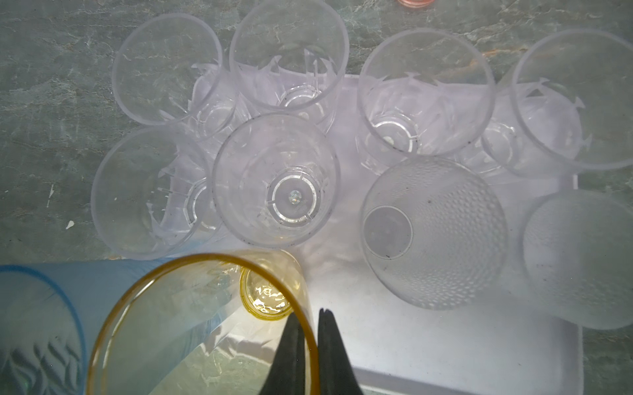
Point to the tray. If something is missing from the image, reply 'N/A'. <428, 349>
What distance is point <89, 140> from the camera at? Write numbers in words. two hundred sixty-five millimetres
